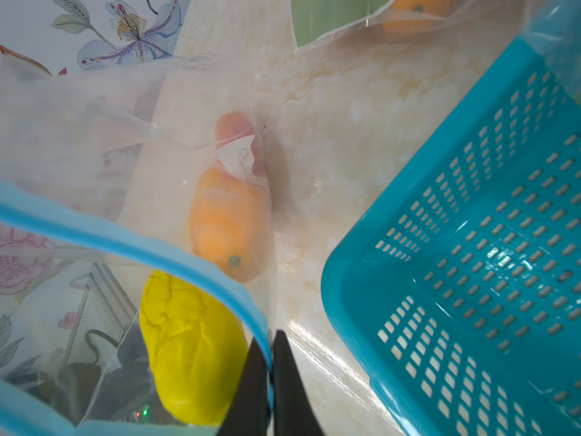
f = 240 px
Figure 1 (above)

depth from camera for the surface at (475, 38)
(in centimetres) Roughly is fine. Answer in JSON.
{"answer_cm": 22}
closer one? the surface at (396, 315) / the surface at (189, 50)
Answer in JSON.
{"answer": "surface at (396, 315)"}
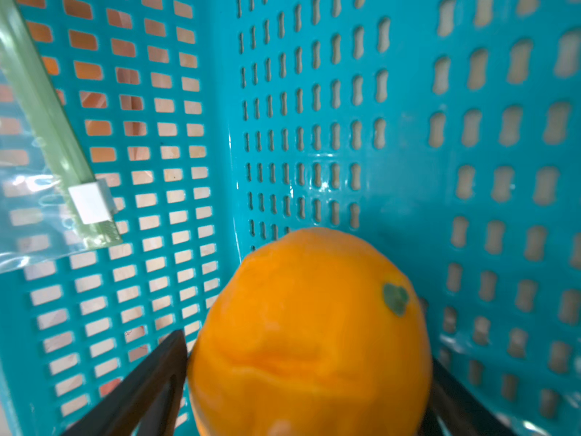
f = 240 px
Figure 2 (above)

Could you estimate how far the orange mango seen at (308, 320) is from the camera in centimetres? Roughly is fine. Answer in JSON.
{"answer_cm": 6}
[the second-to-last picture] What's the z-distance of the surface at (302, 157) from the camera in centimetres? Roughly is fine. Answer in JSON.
{"answer_cm": 30}
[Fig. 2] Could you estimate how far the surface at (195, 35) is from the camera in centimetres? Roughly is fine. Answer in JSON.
{"answer_cm": 12}
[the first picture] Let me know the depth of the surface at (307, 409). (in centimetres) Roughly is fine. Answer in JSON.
{"answer_cm": 6}
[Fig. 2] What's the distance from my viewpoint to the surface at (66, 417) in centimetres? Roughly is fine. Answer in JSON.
{"answer_cm": 11}
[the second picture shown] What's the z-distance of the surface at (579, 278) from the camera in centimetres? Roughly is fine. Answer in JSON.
{"answer_cm": 6}
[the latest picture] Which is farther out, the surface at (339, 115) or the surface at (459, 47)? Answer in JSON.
{"answer": "surface at (339, 115)"}
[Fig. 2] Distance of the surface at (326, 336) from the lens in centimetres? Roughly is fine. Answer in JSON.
{"answer_cm": 6}
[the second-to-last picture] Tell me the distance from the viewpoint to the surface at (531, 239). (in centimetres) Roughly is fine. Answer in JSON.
{"answer_cm": 19}
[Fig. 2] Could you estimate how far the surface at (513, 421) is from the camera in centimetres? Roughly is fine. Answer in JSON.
{"answer_cm": 8}
